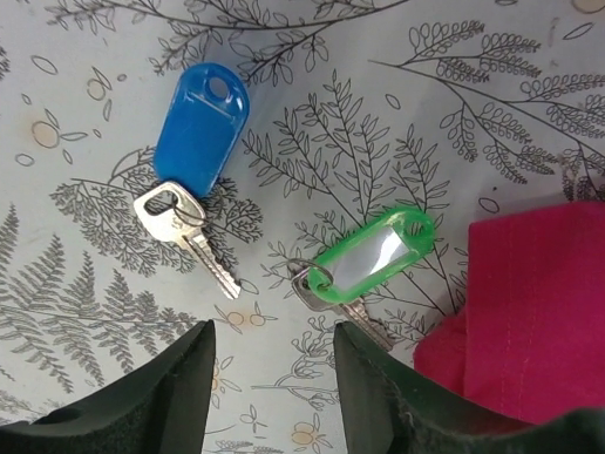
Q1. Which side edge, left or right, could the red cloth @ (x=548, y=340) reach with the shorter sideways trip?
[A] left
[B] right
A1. B

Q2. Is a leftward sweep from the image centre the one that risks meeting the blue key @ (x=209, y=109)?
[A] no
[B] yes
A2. B

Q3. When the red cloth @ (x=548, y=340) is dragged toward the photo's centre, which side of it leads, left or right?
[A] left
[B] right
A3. A

